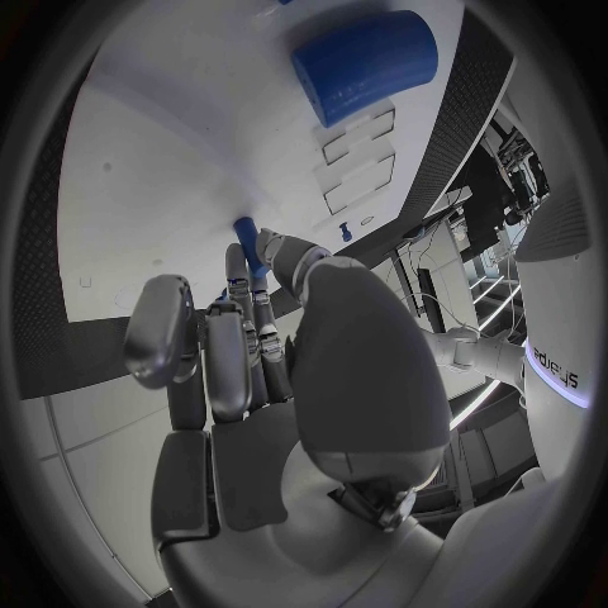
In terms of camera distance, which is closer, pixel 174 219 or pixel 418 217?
pixel 174 219

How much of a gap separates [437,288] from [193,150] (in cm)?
148.8

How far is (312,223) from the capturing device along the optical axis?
19.4cm

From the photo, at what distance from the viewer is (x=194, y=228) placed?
0.387ft

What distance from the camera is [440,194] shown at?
287 millimetres

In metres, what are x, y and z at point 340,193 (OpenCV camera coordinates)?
(0.042, -0.090, 0.158)

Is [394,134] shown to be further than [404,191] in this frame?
No

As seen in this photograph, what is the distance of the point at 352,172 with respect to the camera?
134 mm

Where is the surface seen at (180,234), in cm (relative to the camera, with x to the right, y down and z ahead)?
(-9.6, -4.5, 11.5)

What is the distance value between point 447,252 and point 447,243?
0.057 m

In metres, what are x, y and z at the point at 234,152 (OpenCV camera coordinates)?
(-0.036, -0.069, 0.080)

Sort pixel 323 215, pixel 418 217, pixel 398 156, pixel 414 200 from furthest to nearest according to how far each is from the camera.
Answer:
pixel 418 217 > pixel 414 200 > pixel 323 215 > pixel 398 156

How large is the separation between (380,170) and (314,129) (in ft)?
0.315

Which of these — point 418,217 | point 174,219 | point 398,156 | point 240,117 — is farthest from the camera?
point 418,217

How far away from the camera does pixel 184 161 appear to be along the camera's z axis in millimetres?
68

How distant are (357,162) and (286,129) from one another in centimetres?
7.5

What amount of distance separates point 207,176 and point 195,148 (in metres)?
0.019

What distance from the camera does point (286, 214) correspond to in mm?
160

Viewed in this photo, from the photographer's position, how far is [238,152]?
0.266 feet

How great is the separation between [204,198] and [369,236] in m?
0.346

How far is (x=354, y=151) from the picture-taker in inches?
4.35

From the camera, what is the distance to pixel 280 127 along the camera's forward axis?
0.076 metres
